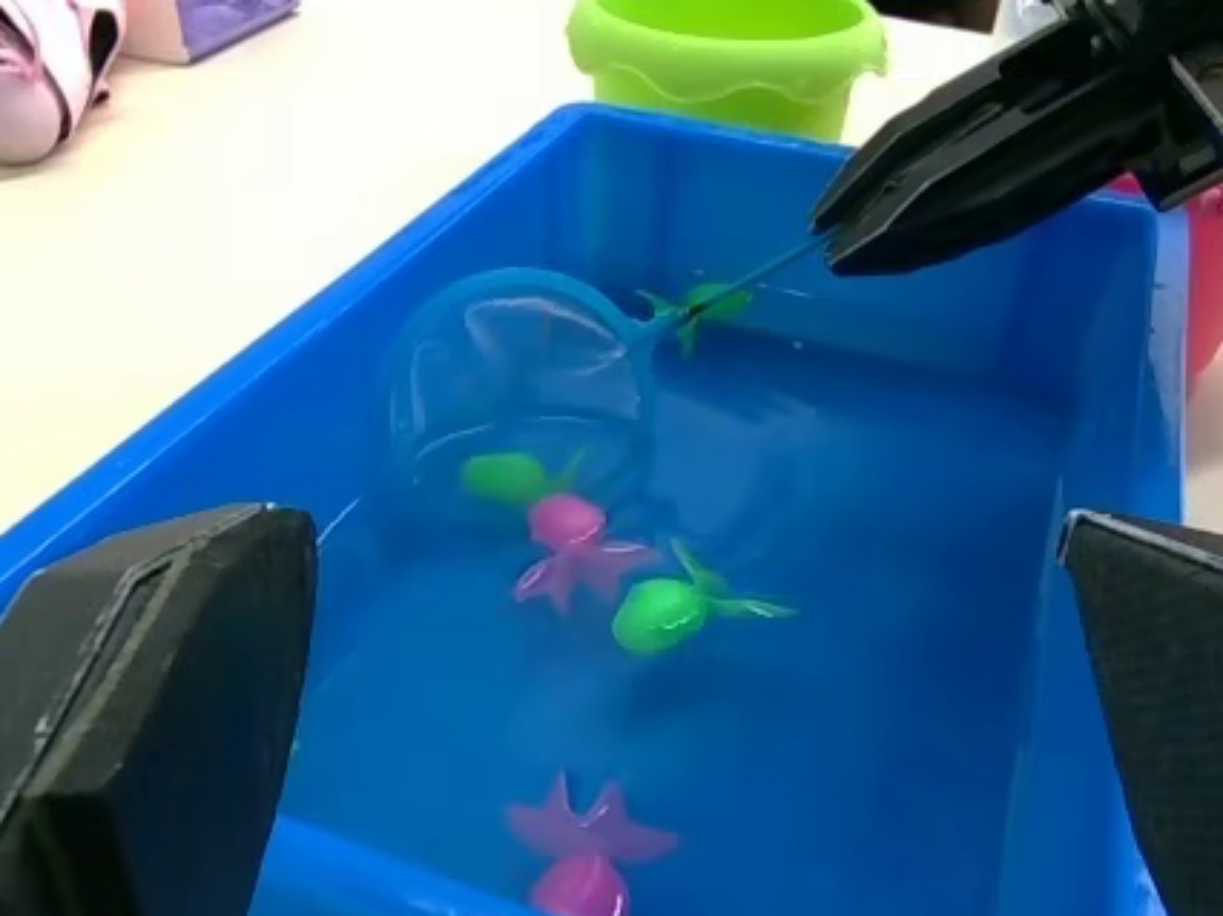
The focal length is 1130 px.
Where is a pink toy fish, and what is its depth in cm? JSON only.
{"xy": [564, 524], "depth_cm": 27.0}
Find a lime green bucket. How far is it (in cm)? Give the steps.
Location: (641, 35)
Edge pixels: (573, 17), (881, 70)
Size in pixels = sqrt((881 - 573)^2 + (70 - 17)^2) = 313 px
True size ≈ 10.8 cm
Depth = focal length * true size / size in pixels = 1130 * 10.8 / 313 = 39.0 cm
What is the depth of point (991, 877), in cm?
21.1
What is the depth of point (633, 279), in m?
0.373
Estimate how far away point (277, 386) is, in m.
0.230
